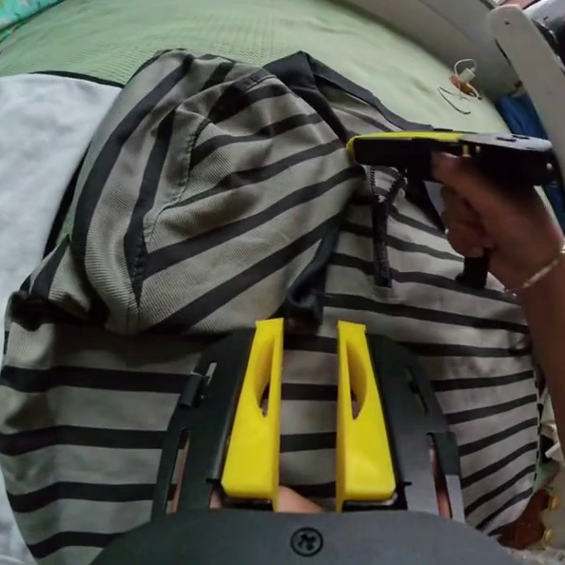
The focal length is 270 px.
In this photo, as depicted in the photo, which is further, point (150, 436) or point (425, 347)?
point (425, 347)

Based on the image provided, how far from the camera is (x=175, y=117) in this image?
0.656 feet

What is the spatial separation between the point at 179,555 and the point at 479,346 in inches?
13.69

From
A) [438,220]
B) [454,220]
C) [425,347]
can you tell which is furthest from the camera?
[438,220]

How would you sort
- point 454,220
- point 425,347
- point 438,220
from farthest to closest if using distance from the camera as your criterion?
point 438,220 > point 425,347 > point 454,220

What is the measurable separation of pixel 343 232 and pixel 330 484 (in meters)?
0.221

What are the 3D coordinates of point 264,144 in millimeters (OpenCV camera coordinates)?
(-18, -126, 232)

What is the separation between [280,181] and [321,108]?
0.428ft

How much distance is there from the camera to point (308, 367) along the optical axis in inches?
7.73

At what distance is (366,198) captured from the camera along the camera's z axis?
28.0 centimetres

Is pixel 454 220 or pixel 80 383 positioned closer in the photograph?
pixel 80 383

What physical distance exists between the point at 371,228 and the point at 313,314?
0.123m

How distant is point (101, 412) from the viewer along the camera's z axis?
0.138m

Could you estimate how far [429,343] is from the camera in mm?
240

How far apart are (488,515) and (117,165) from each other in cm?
53.9

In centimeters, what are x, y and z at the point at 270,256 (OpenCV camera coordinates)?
(-0.9, -2.0, 20.6)

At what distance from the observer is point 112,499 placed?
120mm

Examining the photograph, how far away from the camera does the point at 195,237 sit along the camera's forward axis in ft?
0.585

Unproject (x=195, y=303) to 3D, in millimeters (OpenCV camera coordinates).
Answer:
(-55, 12, 166)

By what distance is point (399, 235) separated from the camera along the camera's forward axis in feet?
0.911

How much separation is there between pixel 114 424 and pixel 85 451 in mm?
31

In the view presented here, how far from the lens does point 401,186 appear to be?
0.304 meters
